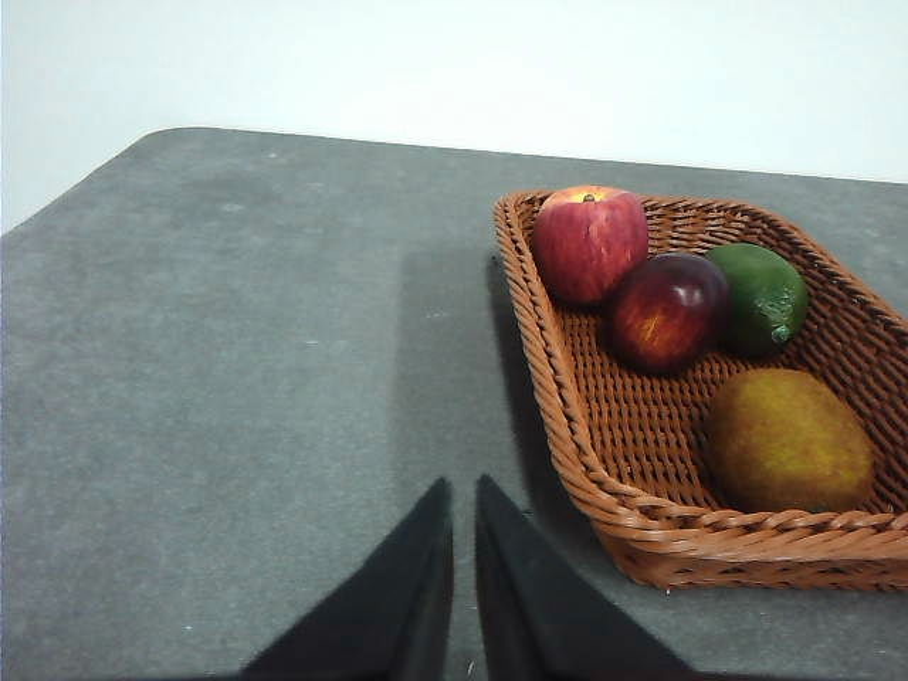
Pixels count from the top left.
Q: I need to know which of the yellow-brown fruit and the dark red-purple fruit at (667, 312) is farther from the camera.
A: The dark red-purple fruit
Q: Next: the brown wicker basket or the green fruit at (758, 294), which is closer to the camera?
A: The brown wicker basket
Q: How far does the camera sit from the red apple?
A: 36.4 centimeters
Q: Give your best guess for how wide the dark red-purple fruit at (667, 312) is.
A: 6.7 centimeters
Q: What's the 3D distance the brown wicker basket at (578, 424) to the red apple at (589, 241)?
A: 16.5 centimeters
